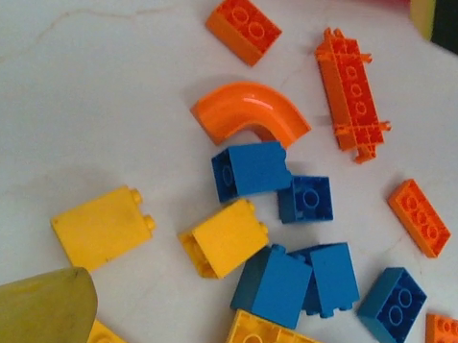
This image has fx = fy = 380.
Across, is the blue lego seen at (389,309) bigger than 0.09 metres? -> no
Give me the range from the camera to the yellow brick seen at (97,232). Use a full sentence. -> The depth at the yellow brick seen at (97,232) is 0.184 metres.
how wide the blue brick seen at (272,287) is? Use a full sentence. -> In reality, the blue brick seen at (272,287) is 0.041 metres wide.
